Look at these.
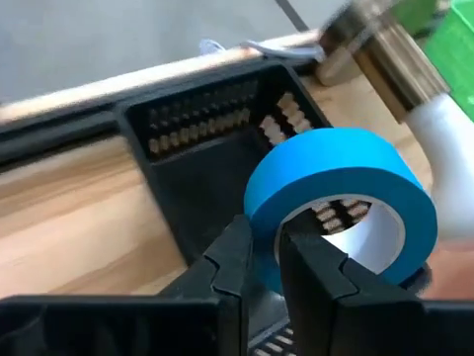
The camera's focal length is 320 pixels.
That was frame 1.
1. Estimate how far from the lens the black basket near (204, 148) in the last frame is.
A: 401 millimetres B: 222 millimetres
B
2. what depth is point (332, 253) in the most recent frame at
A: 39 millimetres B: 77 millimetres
B
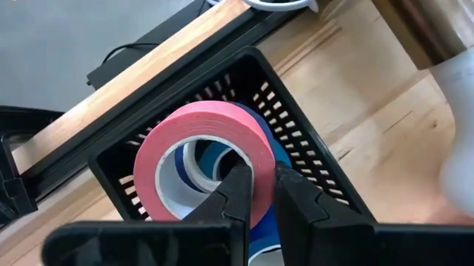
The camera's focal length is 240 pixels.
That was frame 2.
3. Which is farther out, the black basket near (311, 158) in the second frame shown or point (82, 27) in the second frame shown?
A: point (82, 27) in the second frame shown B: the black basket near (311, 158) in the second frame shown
A
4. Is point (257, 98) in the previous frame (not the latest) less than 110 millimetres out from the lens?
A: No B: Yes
A
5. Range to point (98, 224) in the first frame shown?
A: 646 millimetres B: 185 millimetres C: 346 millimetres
B
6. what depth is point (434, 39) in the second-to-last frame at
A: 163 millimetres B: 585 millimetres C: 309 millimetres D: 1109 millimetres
C
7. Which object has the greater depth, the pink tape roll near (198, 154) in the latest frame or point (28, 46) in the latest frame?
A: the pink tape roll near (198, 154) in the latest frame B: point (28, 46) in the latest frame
B
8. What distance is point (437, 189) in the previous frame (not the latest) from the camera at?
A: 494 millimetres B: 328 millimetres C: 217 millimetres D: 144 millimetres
C
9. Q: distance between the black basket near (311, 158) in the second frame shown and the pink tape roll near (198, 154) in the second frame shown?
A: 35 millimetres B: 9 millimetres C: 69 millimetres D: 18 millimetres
C
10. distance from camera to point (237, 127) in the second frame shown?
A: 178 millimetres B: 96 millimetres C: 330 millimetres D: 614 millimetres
B
